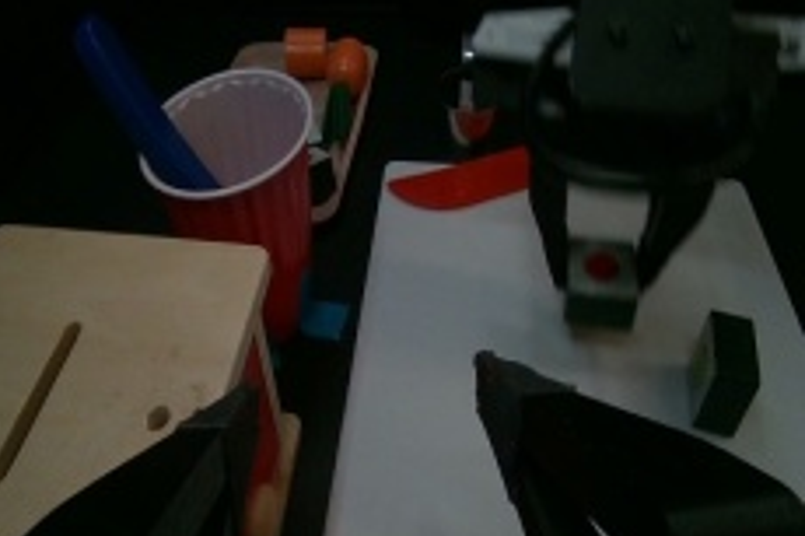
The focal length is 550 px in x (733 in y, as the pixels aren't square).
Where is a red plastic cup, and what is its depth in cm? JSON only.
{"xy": [250, 127], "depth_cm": 30.2}
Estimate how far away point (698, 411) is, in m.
0.260
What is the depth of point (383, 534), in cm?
25.0
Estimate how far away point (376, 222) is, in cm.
36.6
